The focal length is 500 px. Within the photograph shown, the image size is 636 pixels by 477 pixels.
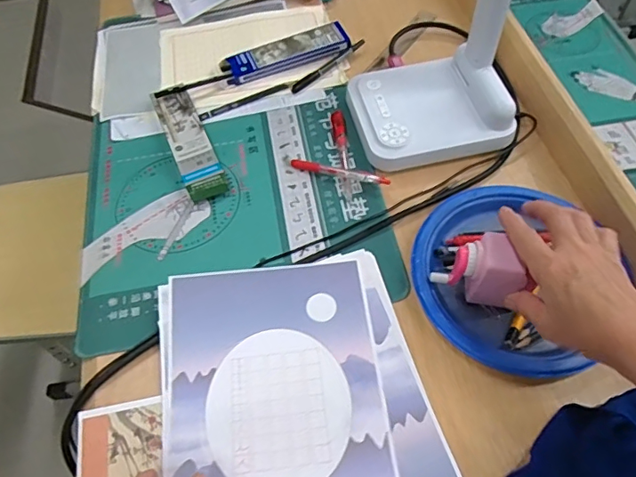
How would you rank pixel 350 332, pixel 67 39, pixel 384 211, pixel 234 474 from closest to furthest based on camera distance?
pixel 234 474, pixel 350 332, pixel 384 211, pixel 67 39

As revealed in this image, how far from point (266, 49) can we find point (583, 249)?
50.5 cm

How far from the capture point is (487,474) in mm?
434

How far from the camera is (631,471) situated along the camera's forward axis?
1.329ft

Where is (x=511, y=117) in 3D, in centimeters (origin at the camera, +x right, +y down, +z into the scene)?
(23.0, -14.3, 59.7)

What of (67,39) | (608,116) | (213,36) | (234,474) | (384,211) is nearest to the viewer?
(234,474)

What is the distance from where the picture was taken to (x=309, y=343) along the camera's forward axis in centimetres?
50.3

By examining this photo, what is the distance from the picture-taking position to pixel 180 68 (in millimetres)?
732

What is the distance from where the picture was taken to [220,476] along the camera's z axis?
0.44 metres

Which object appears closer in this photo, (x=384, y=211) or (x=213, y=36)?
(x=384, y=211)

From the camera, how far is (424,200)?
0.60 meters

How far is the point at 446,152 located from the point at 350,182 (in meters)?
0.12

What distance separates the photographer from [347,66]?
0.72m

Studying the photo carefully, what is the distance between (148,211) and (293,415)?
29.9 centimetres

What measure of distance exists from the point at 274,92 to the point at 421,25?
0.805ft

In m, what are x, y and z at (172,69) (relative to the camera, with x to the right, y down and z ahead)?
(-0.211, -0.244, 0.730)

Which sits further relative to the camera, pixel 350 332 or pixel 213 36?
pixel 213 36

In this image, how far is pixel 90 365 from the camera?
0.51 metres

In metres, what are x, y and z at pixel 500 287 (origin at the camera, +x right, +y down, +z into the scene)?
(0.166, 0.044, 0.458)

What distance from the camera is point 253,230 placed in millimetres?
583

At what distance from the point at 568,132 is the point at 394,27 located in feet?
1.06

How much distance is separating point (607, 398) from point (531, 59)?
15.99 inches

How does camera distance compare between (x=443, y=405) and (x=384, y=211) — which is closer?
(x=443, y=405)
